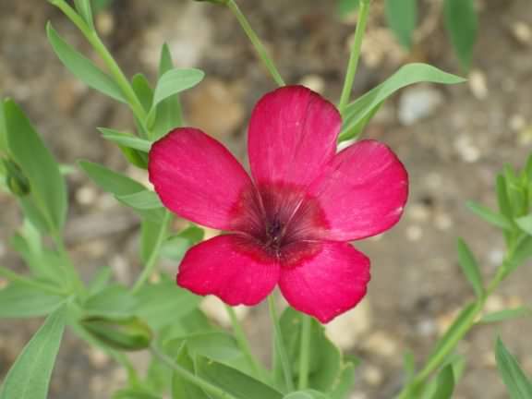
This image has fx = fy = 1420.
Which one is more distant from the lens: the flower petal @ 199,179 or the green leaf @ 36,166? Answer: the green leaf
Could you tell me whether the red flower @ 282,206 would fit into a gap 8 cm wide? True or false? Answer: true
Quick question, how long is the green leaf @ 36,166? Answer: 2.2 cm
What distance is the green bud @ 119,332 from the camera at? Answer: 19.2 cm
